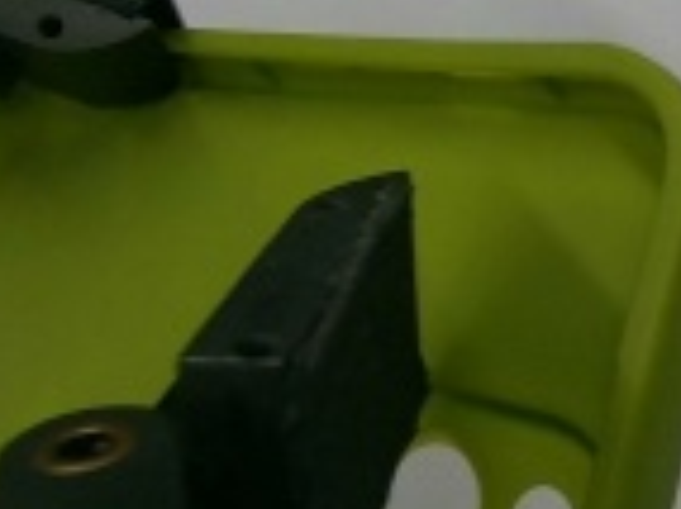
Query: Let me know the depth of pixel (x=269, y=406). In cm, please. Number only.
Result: 7.3
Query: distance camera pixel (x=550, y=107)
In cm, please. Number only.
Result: 10.7
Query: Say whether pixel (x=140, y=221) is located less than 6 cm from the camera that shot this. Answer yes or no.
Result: No.
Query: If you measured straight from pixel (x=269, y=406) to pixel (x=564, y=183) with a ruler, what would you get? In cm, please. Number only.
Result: 4.6
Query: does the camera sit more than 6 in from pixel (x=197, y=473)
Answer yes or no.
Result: No.
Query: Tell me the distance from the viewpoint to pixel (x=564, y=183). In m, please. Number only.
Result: 0.106
